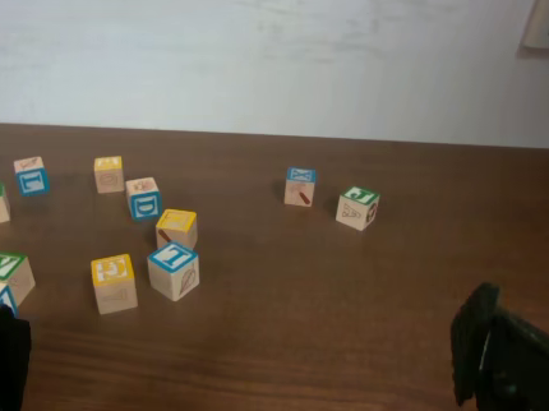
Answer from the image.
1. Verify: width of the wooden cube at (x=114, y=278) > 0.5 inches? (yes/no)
yes
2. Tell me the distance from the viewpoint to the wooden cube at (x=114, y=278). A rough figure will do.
12 inches
